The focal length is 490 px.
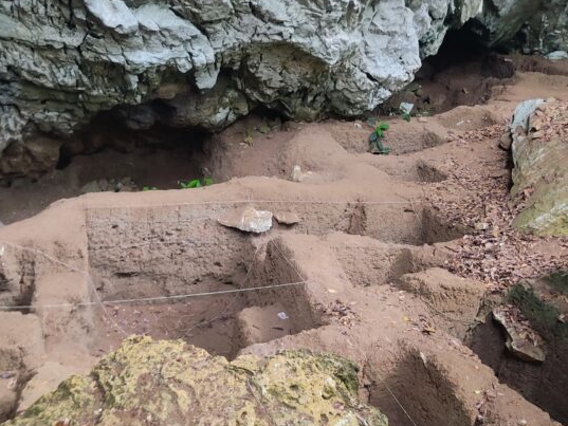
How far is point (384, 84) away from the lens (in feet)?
31.5

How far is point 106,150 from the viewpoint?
9.33 metres

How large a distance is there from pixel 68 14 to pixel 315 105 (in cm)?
482

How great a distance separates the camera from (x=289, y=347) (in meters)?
4.05

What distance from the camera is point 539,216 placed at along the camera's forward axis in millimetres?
5544

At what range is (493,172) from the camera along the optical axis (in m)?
7.35

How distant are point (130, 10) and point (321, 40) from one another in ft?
10.0

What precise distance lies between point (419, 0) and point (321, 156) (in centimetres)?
394

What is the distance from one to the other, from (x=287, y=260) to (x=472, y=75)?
10.5m

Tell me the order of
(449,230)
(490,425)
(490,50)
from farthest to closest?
(490,50)
(449,230)
(490,425)

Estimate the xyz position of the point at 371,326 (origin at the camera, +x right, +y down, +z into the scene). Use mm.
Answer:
(788, 1017, 4385)

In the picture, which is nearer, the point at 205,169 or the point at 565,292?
the point at 565,292

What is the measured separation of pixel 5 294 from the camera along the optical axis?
514cm

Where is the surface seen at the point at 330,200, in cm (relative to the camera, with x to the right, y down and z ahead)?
(65, -18, 684)

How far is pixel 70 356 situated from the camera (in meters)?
4.32

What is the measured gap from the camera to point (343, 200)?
6900mm

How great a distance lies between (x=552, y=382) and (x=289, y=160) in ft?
17.9

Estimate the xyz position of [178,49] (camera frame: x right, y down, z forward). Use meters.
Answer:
(-1.52, -2.35, 6.92)

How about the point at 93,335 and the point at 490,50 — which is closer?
the point at 93,335

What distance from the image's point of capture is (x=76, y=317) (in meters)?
4.99

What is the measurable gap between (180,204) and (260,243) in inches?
44.5

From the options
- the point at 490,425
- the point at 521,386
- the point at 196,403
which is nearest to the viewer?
the point at 196,403

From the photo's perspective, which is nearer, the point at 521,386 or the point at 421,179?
the point at 521,386
